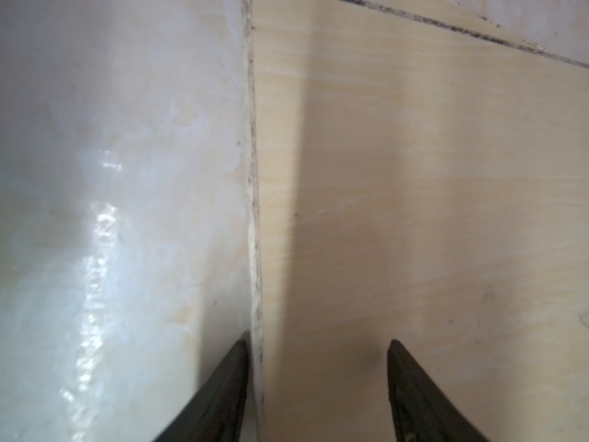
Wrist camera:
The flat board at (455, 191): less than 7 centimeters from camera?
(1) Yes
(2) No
2
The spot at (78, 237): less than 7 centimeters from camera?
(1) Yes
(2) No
2
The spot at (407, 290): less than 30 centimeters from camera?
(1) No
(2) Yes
2
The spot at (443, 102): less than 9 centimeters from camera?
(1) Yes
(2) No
2
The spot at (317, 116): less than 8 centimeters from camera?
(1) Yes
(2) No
2
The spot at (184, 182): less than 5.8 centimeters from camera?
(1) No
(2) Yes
1
